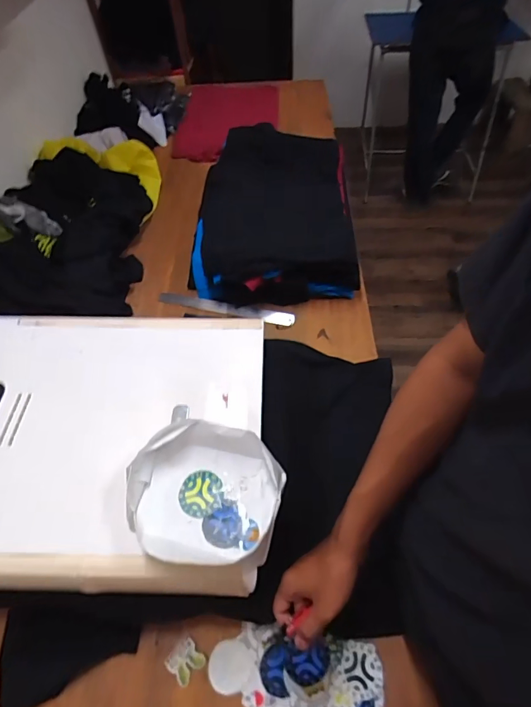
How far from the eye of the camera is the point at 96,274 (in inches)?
36.02

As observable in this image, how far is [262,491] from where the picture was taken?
22.02 inches

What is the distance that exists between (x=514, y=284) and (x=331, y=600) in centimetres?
38.7

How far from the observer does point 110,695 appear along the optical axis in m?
0.59

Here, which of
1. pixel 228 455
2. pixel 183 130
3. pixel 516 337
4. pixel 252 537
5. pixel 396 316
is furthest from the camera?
pixel 396 316

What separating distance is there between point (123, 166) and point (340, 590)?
45.92 inches

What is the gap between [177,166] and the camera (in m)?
1.29

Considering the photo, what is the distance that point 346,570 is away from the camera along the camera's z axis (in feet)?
1.60

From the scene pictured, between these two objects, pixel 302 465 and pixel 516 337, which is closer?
pixel 516 337

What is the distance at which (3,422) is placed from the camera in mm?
626

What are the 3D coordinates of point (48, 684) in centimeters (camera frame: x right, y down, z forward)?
(-28.5, 43.1, 58.3)

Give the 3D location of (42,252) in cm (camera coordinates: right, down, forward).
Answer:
(-52.1, -23.8, 94.6)

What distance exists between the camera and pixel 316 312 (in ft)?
3.09

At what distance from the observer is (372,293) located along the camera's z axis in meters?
1.99

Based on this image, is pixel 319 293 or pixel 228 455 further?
pixel 319 293

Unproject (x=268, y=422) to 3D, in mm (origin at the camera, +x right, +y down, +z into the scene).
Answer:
(6, 120, 752)

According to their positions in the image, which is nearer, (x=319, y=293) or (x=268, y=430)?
(x=268, y=430)

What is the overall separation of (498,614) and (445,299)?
5.762 feet

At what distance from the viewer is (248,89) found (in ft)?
5.04

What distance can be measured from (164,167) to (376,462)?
1.16m

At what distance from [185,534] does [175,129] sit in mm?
1326

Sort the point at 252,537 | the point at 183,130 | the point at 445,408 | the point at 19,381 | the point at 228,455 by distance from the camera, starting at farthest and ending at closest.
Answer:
the point at 183,130 > the point at 19,381 > the point at 228,455 > the point at 252,537 > the point at 445,408

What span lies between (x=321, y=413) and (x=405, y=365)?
106.2 centimetres
